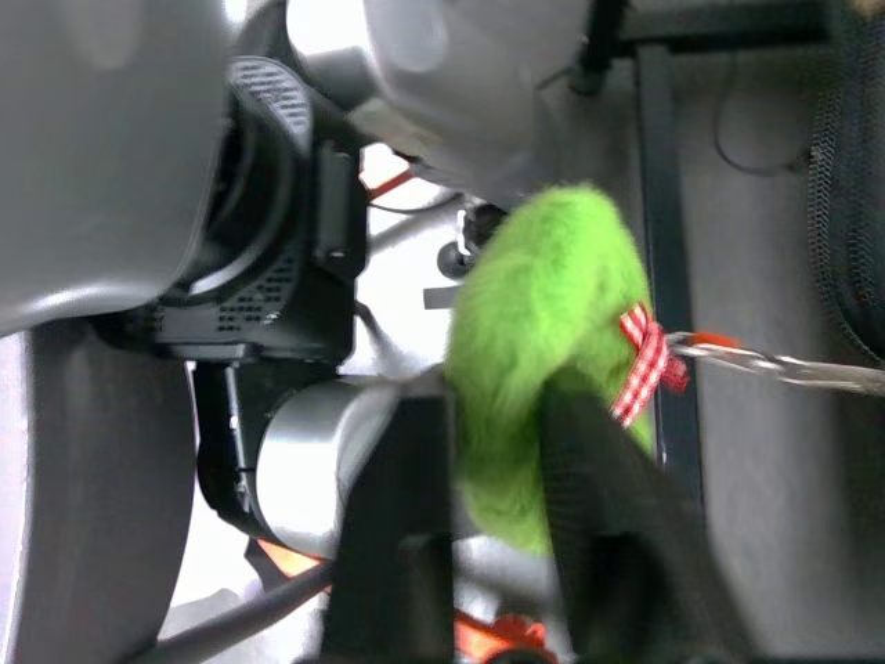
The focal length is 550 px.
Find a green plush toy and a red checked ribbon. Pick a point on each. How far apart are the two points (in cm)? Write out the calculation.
Green plush toy: pixel (551, 287), depth ≈ 9.2 cm
Red checked ribbon: pixel (656, 367), depth ≈ 10.8 cm
Offset in the image plane ≈ 2.9 cm
Depth offset = 10.8 - 9.2 = 1.6 cm
Straight-line distance = √(offset in the image plane² + depth offset²) = √(2.9² + 1.6²) = 3.3 cm
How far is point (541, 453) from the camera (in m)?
0.085
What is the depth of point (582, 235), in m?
0.098
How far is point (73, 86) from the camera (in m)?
0.091
